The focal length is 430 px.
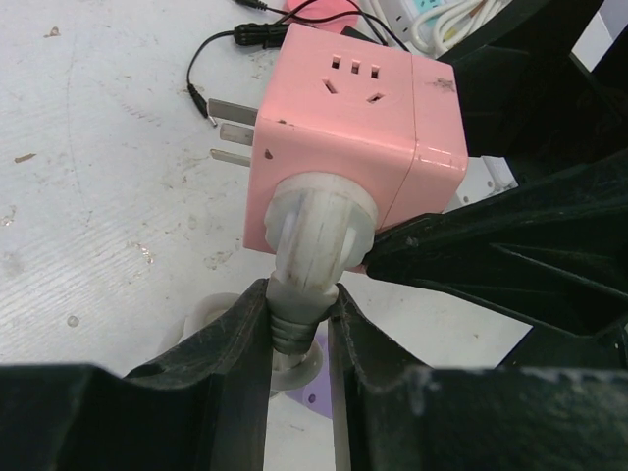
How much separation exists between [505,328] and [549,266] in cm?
32.9

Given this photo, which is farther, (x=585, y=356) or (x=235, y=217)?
(x=585, y=356)

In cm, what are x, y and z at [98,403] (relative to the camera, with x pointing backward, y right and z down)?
(-3.3, -1.7, 1.3)

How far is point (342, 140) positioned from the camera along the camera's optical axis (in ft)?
0.37

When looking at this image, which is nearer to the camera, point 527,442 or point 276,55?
point 527,442

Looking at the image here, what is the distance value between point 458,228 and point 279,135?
5.6 centimetres

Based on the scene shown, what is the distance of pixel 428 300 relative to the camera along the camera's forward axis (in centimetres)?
38.5

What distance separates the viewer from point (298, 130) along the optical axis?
11.2cm

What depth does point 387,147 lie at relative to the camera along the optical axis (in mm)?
113

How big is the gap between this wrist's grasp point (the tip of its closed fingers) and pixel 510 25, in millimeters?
121

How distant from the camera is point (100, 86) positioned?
0.983 ft

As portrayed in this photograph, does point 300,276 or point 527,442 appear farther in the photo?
point 300,276

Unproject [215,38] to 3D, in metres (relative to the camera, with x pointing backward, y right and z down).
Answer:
(-0.343, -0.079, -0.159)

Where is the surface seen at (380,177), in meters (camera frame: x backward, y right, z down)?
(-0.118, 0.018, -0.016)

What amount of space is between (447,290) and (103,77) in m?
0.28

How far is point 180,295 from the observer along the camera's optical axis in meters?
0.30

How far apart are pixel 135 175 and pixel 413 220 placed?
9.27 inches

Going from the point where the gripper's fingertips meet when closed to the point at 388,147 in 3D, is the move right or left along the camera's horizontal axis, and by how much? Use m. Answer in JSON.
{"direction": "right", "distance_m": 0.024}

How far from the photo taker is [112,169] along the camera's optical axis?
0.29 metres

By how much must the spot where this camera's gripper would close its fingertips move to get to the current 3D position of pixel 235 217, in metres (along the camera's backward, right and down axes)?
(-0.175, -0.055, -0.033)

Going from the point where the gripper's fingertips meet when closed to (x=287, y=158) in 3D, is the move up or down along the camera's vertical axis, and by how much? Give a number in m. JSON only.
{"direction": "up", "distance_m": 0.040}

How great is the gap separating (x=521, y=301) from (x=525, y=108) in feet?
0.29

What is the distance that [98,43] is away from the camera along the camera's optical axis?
0.30 meters

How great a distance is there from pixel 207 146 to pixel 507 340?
336mm

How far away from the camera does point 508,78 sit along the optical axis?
6.51 inches

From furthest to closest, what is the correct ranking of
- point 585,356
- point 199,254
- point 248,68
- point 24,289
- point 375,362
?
point 585,356 > point 248,68 > point 199,254 > point 24,289 > point 375,362

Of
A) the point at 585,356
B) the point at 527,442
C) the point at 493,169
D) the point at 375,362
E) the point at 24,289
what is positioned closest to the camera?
the point at 527,442
